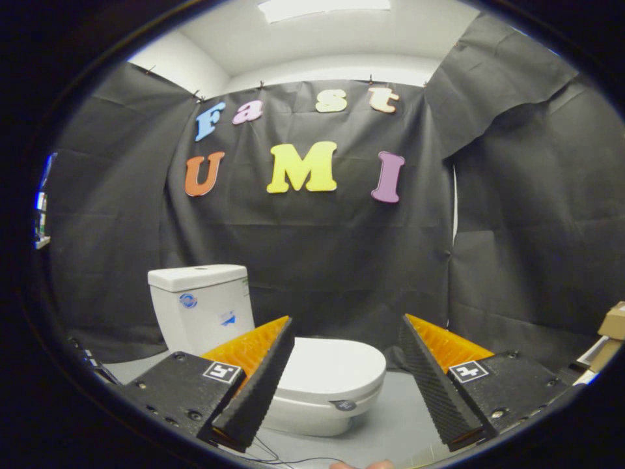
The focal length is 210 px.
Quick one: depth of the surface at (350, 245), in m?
1.127m

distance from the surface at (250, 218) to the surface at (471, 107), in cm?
138.1cm

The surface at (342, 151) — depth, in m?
1.097m

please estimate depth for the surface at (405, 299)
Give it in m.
1.037m

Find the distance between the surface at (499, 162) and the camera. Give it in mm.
512mm

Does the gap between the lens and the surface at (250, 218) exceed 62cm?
Yes

